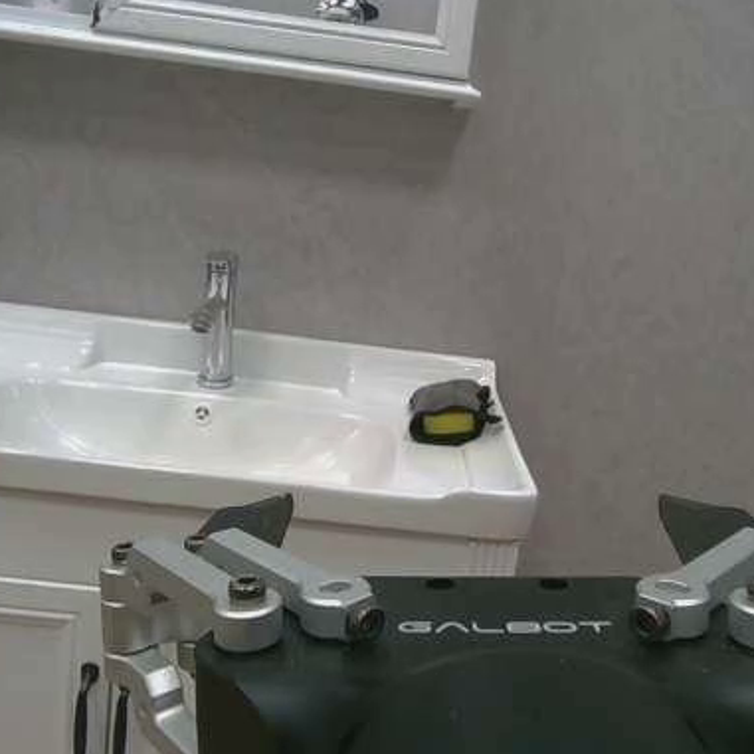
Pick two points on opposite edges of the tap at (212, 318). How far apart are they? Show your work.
Actual span ≈ 16.6 cm
Endpoints: (209, 386), (215, 252)
Span in pixels = √((215 − 209)² + (386 − 252)²) = 134 px
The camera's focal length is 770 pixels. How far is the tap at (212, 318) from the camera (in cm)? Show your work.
Depth = focal length × actual span ÷ span in pixels = 770 × 16.6 ÷ 134 = 95.4 cm
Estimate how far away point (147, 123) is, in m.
0.91
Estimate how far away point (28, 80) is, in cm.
89.8
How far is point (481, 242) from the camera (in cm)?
95.6
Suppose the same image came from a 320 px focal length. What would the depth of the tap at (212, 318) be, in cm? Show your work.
Depth = focal length × actual span ÷ span in pixels = 320 × 16.6 ÷ 134 = 39.6 cm
